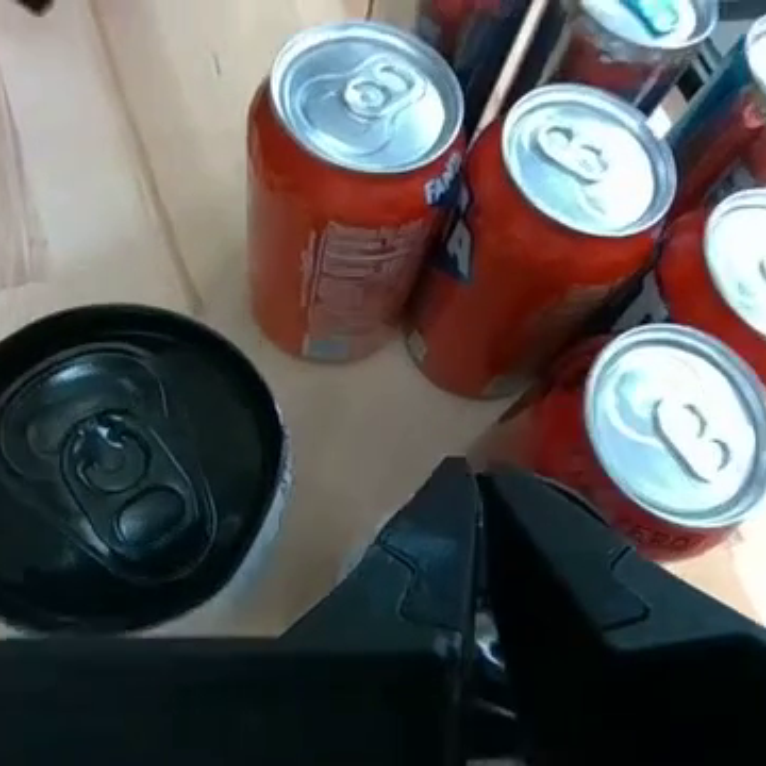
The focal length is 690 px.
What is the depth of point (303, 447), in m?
0.277
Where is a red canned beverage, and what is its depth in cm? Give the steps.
Location: (637, 39)
Edge pixels: (564, 52), (696, 52)
Span in pixels = 696 - 564 = 132 px
True span ≈ 4.1 cm
Depth = focal length · true span / span in pixels = 690 · 4.1 / 132 = 21.4 cm
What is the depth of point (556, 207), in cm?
19.3
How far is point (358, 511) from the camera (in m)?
0.272
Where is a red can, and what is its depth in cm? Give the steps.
Location: (641, 424)
Edge pixels: (552, 369), (763, 497)
Span in pixels = √((763 - 552)² + (497 - 369)²) = 247 px
True span ≈ 6.2 cm
Depth = focal length · true span / span in pixels = 690 · 6.2 / 247 = 17.3 cm
